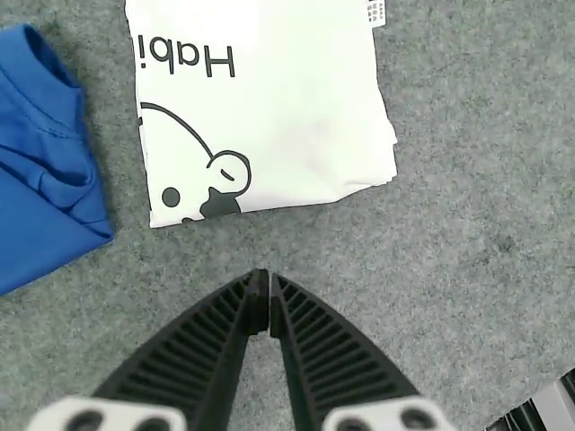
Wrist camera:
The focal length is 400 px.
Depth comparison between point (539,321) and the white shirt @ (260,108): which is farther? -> point (539,321)
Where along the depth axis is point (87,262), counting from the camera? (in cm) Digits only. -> 22.9
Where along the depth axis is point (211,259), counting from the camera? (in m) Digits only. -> 0.243
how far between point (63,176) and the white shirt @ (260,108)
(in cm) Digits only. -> 11.4
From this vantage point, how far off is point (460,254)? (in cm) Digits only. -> 27.6
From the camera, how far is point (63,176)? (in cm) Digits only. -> 21.5
